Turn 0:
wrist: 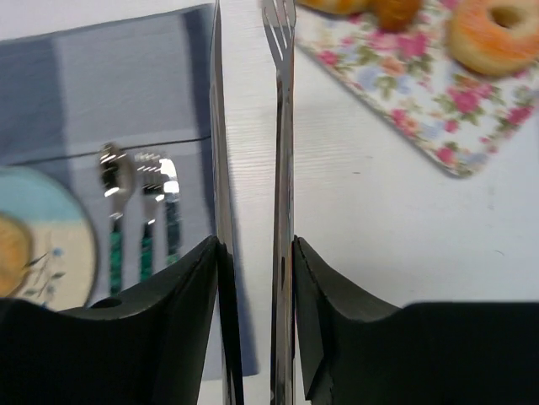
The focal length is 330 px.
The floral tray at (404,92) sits 35 centimetres from the camera.
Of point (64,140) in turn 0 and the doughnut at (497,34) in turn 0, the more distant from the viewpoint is point (64,140) in turn 0.
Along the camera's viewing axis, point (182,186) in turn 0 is 36 centimetres out.
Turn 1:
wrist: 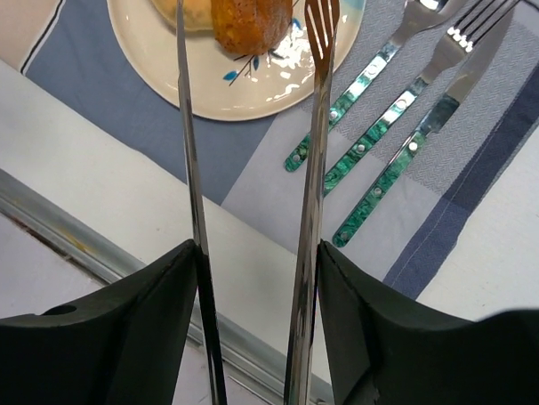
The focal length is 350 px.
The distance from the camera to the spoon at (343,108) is 28 centimetres.
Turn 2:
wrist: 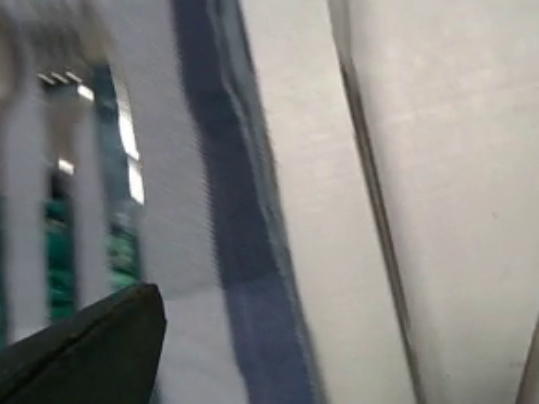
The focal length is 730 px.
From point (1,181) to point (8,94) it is 4 centimetres.
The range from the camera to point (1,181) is 36 centimetres.
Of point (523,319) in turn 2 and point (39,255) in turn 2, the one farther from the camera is point (39,255) in turn 2.
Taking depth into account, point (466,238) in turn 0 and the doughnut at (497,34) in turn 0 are 20 centimetres apart.
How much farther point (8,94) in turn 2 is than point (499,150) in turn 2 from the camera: 6 centimetres.
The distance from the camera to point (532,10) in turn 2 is 30 centimetres.
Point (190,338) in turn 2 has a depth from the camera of 33 centimetres.
